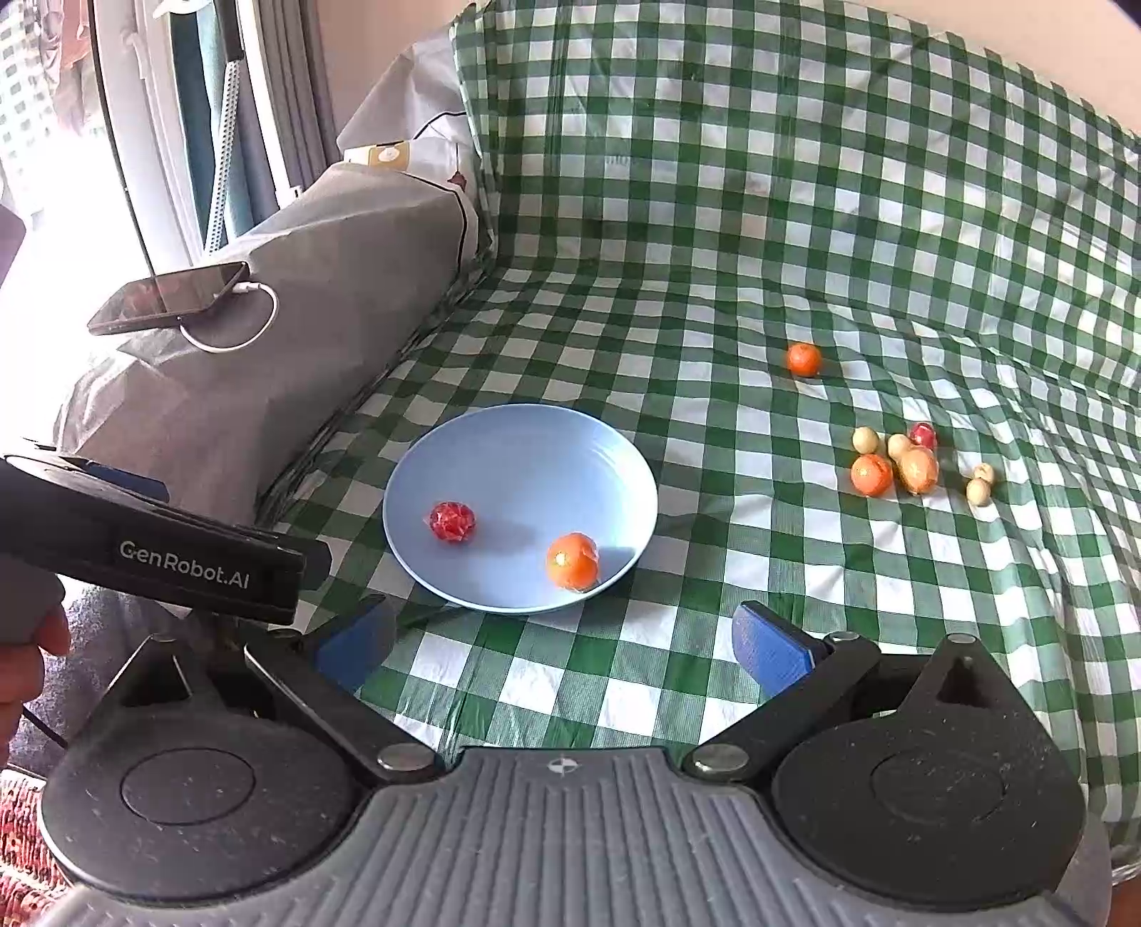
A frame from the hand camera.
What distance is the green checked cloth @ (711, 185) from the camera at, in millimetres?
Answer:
576 millimetres
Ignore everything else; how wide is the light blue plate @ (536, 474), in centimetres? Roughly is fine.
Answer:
19 centimetres
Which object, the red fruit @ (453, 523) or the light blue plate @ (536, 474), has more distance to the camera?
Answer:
the light blue plate
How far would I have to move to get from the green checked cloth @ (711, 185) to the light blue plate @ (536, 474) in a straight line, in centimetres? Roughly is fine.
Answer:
45 centimetres
